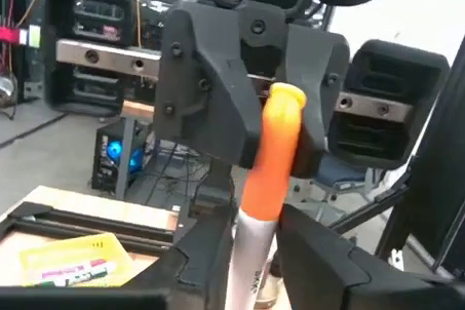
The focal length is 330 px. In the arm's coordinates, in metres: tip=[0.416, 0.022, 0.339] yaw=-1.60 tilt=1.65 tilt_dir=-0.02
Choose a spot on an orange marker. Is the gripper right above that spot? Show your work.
Orange marker: at (267, 184)
Where the gripper would land: (255, 221)
Error right in the image ≈ -0.001 m
Error up in the image ≈ -0.013 m, ignoring height (the point only appears above the landing spot because of the viewpoint)
Image right, in the arm's axes = (cos(yaw), sin(yaw)) = (cos(-1.60), sin(-1.60)) = (-0.029, -1.000)
Image up, in the arm's axes = (-sin(yaw), cos(yaw)) = (1.000, -0.029)
Move = error right · image right + error up · image up = -0.001 · (-0.029, -1.000) + (-0.013) · (1.000, -0.029) = (-0.013, 0.001) m
Target = tip + move = (0.416, 0.022) + (-0.013, 0.001) = (0.403, 0.023) m
Distance to move = √((-0.013)² + 0.001²) = 0.013 m
Lined up (within 0.02 m)? 0.013 < 0.02, so yes
